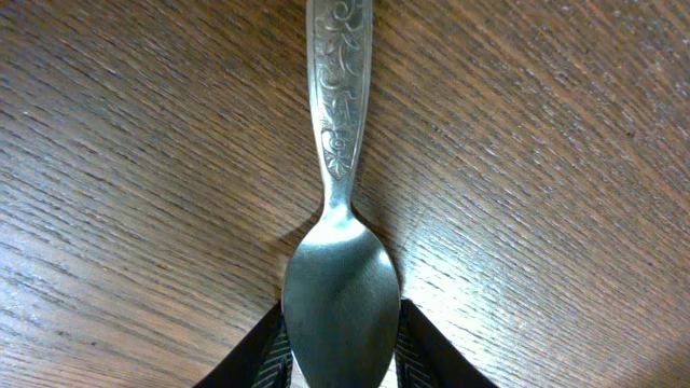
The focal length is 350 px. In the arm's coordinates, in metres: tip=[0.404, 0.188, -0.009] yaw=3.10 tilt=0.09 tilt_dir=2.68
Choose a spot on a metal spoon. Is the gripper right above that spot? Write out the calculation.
Metal spoon: at (341, 292)
Spot straight below the gripper: (342, 318)
Offset right in the image ≈ -0.001 m
Offset up in the image ≈ 0.013 m
Image right, in the arm's axes = (cos(yaw), sin(yaw)) = (cos(3.10), sin(3.10)) = (-0.999, 0.042)
Image up, in the arm's axes = (-sin(yaw), cos(yaw)) = (-0.042, -0.999)
Move = offset right × image right + offset up × image up = -0.001 × (-0.999, 0.042) + 0.013 × (-0.042, -0.999) = (0.000, -0.013) m
New position = tip + move = (0.404, 0.188) + (0.000, -0.013) = (0.404, 0.175) m
Distance to move = √(0.000² + (-0.013)²) = 0.013 m
Lined up (within 0.02 m)? 0.013 < 0.02, so yes
